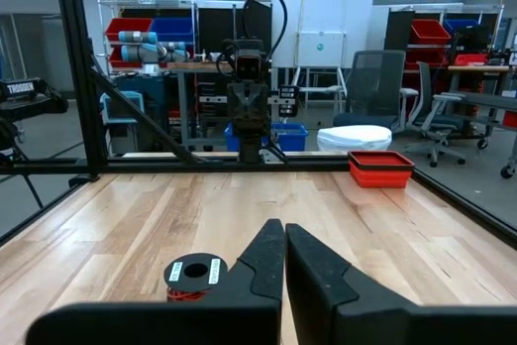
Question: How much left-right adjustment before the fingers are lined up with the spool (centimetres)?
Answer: left 7.4cm

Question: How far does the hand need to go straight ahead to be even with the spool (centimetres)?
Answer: 19.7cm

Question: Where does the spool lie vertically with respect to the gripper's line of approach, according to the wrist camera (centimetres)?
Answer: down 16.1cm

